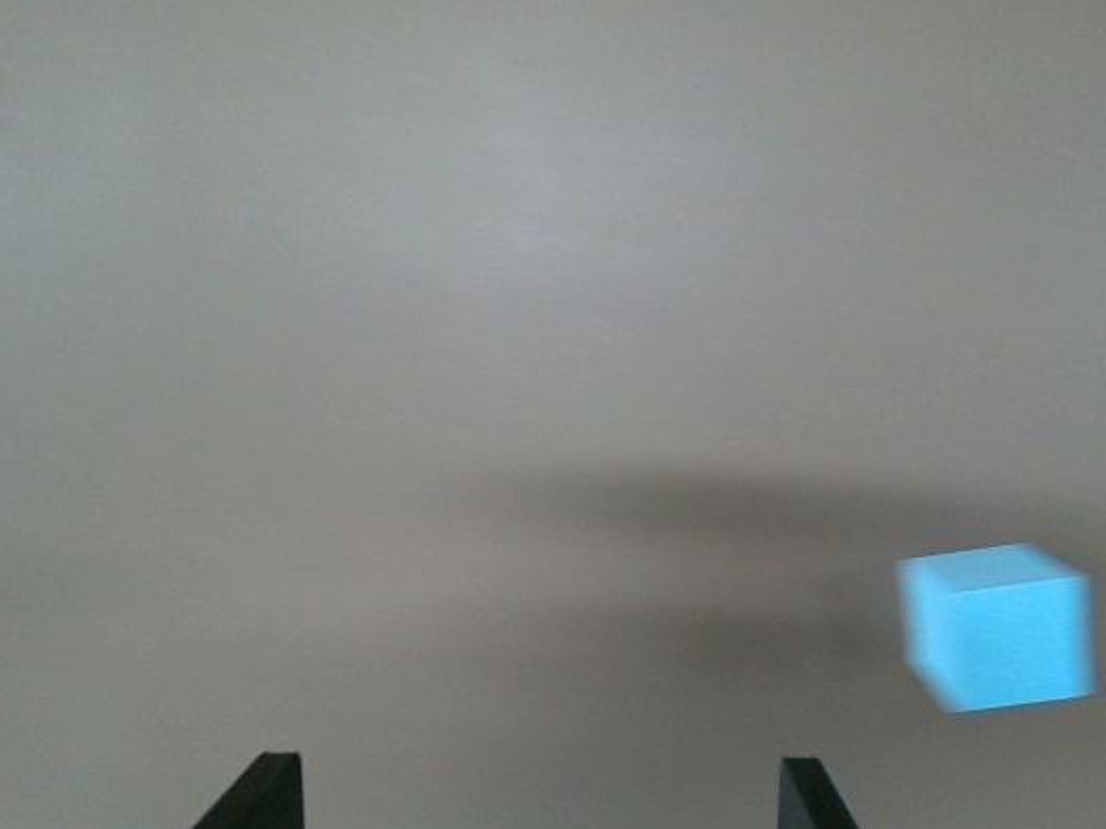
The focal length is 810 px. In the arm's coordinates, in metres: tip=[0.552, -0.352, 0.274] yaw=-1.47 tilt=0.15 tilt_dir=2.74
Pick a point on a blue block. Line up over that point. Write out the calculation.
Blue block: pixel (994, 614)
Spot straight below the gripper: (611, 469)
Offset right in the picture ~ 0.180 m
Offset up in the picture ~ -0.056 m
Picture right, in the arm's axes = (cos(yaw), sin(yaw)) = (cos(-1.47), sin(-1.47)) = (0.101, -0.995)
Picture up, in the arm's axes = (-sin(yaw), cos(yaw)) = (0.995, 0.101)
Move = offset right * picture right + offset up * picture up = 0.180 * (0.101, -0.995) + (-0.056) * (0.995, 0.101) = (-0.038, -0.185) m
Goal = tip + move = (0.552, -0.352) + (-0.038, -0.185) = (0.514, -0.537) m
Distance to move = sqrt((-0.038)**2 + (-0.185)**2) = 0.189 m
Already lined up (within 0.02 m)? 0.189 >= 0.02, so no
